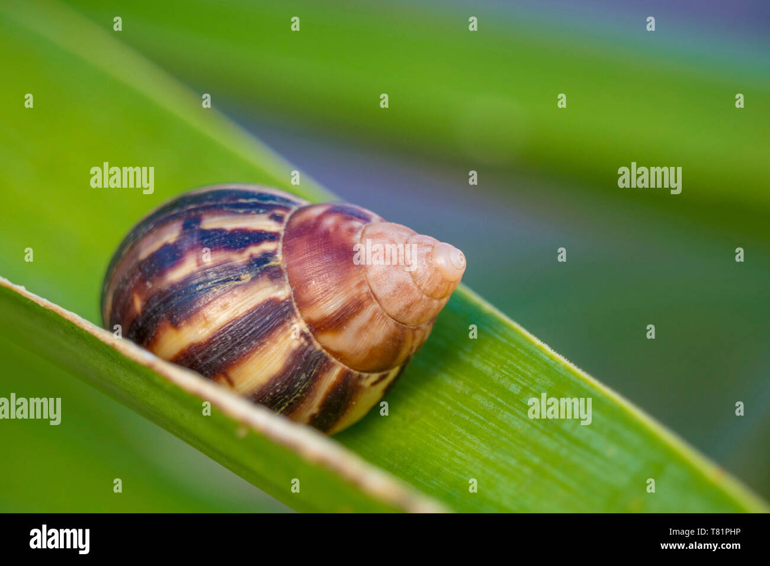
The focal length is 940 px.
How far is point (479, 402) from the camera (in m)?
0.126
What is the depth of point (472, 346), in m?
0.133
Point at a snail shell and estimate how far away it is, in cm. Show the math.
Pixel: (280, 296)
Endpoints: (108, 271), (434, 320)
Size in the image = √((434 - 108)² + (320 - 271)²) = 330 px
True size ≈ 4.4 cm
Distance from the camera = focal length · true size / size in the image = 940 · 4.4 / 330 = 12.5 cm
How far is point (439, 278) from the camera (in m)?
0.125
